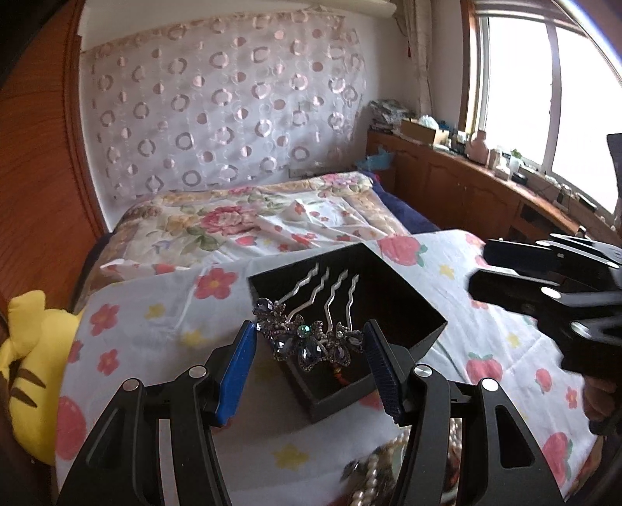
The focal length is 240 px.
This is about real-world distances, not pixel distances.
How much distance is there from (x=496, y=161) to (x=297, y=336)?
1.66 meters

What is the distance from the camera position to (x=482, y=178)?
1039 millimetres

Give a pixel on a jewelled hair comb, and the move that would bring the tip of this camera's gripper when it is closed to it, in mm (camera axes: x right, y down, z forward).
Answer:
(306, 338), offset (-2, 5, -6)

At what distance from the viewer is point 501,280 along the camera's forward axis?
93mm

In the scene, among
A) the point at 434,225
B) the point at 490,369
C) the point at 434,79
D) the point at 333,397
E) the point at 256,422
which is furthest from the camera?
the point at 434,79

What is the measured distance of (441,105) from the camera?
57.90 inches

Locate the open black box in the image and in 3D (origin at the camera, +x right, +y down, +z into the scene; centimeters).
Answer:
[407,304], at (8.9, 3.6, 20.6)

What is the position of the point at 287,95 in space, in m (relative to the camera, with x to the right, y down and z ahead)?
(-0.182, -1.335, 1.548)

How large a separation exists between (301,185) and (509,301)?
125.4 centimetres

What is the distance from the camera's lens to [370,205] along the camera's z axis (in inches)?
42.15

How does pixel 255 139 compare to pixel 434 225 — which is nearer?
pixel 434 225

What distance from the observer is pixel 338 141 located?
1.89 meters

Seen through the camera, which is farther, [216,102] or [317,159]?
[317,159]

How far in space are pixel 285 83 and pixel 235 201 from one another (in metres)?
1.17

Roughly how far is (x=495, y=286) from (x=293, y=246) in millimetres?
722

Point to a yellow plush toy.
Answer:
(23, 373)

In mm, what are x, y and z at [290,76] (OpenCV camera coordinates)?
(-159, -1471, 1447)

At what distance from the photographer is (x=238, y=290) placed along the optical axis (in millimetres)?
274

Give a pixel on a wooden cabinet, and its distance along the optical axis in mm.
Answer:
(467, 187), 1166 mm

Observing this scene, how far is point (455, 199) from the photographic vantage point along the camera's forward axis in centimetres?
128.2

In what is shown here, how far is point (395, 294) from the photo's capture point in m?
0.22
